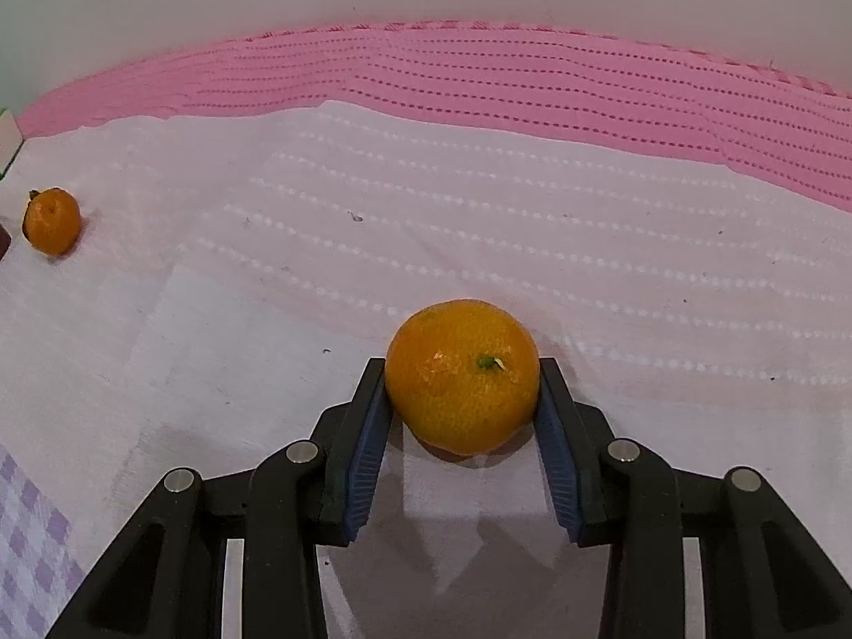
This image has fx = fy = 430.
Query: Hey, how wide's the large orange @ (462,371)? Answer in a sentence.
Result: The width of the large orange @ (462,371) is 1.5 inches.
